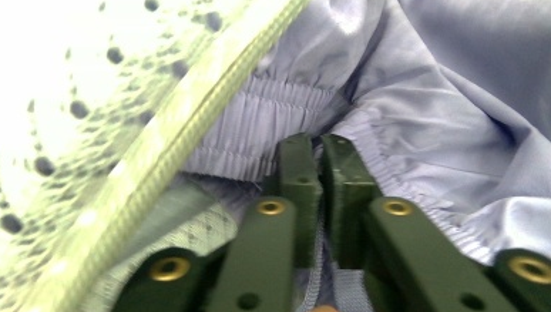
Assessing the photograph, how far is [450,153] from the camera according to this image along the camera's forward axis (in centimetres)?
13.0

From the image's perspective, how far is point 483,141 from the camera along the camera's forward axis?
135mm

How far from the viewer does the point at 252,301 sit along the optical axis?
5.1cm

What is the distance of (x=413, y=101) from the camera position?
0.132 metres

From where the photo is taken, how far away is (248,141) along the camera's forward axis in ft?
0.340

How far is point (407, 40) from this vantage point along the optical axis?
0.429ft

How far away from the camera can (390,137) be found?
129 millimetres

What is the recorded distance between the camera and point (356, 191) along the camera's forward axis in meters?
0.075

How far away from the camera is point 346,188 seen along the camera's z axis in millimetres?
75
